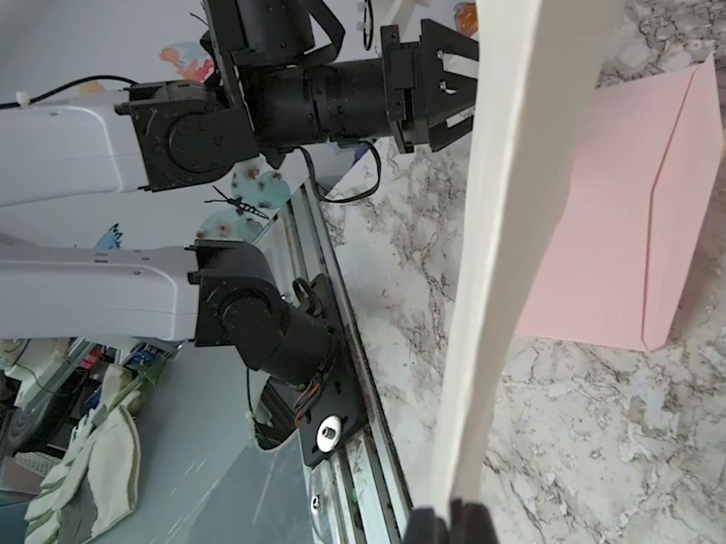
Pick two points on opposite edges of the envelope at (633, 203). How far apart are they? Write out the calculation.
Actual span ≈ 20.7 cm
Edge pixels: (589, 343), (675, 71)
Apparent span = √((675 - 589)² + (343 - 71)²) = 285 px
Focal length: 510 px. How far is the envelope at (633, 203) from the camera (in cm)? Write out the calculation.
Distance from the camera = focal length × actual span / apparent span = 510 × 20.7 / 285 = 37.0 cm
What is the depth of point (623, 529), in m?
0.281
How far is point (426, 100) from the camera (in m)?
0.341
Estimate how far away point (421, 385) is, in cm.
42.1
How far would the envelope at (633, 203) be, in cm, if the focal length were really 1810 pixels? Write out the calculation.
Distance from the camera = focal length × actual span / apparent span = 1810 × 20.7 / 285 = 131.5 cm
